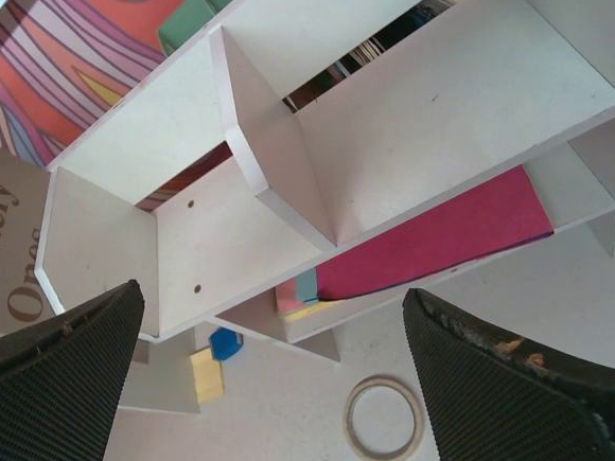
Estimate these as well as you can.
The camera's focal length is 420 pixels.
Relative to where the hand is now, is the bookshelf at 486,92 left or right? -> Right
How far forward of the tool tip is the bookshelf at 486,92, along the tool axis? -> Around 0.172 m
